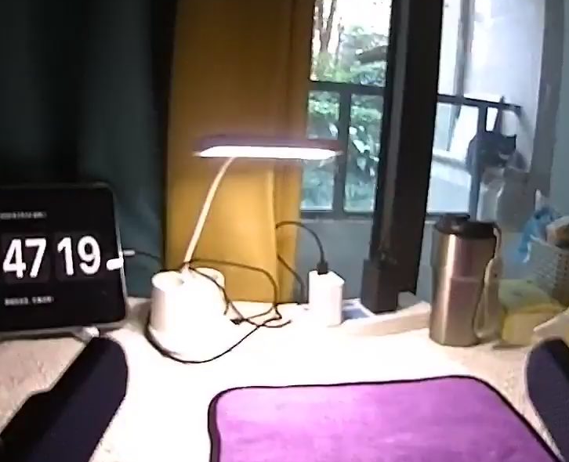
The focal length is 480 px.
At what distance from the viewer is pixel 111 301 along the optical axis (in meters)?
0.566

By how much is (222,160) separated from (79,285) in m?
0.235

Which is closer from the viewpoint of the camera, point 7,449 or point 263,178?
point 7,449

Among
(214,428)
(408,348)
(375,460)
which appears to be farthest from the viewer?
(408,348)

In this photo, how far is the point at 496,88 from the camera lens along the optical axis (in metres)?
2.328

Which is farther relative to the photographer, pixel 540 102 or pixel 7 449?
pixel 540 102

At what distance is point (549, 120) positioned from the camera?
86.25 inches

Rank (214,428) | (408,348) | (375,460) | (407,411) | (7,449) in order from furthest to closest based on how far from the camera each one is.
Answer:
(408,348) → (407,411) → (214,428) → (375,460) → (7,449)

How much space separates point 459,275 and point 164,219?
15.07 inches

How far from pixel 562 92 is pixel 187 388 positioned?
244.4 cm

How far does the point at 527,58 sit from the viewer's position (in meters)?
2.166

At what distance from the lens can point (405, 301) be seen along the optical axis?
2.185ft

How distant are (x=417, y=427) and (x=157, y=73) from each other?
49.1 centimetres

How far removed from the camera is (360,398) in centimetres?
46.6

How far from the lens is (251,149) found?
42.6 cm

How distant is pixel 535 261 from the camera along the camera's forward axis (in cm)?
67.3

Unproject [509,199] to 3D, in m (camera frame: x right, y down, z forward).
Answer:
(1.169, -0.159, 2.316)

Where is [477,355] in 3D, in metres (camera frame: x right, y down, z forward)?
(0.239, 0.159, 0.555)

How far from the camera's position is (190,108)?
0.555m

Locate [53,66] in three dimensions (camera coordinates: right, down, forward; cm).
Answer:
(-29.5, -20.2, 53.2)

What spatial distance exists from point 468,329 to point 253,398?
29.0 centimetres

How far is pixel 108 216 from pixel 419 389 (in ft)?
1.403
